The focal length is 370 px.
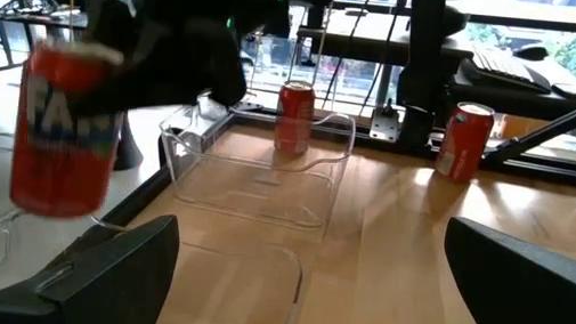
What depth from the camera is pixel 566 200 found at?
599 mm

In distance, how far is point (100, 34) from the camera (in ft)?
0.92

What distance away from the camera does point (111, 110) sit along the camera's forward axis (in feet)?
0.77

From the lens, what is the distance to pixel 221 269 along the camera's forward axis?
0.40 m

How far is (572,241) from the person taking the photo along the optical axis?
507 millimetres

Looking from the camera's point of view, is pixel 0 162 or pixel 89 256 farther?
pixel 0 162

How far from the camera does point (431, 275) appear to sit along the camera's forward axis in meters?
0.42

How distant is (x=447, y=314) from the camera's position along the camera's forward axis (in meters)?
0.38

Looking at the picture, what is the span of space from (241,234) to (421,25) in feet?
1.39

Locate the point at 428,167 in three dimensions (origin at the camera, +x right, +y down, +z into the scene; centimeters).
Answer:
(24.4, 0.9, 65.8)

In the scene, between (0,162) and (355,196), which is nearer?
(355,196)

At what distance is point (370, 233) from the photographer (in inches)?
18.98

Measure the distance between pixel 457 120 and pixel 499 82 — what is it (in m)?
0.43

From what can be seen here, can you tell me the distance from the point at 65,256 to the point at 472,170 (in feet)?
1.95

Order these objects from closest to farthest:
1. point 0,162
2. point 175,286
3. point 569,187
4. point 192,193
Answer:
point 175,286 < point 192,193 < point 569,187 < point 0,162

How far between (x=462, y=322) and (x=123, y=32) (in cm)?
41.2

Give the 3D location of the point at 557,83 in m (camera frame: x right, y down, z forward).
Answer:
(0.683, -0.198, 0.973)

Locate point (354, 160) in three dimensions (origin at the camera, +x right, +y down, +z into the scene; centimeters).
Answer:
(11.5, -0.3, 65.7)

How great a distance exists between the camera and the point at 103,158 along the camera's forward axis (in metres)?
0.26

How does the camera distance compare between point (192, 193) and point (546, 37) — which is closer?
point (192, 193)

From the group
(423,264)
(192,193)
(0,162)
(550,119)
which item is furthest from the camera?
(0,162)

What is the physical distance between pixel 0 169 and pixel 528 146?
2.47 meters
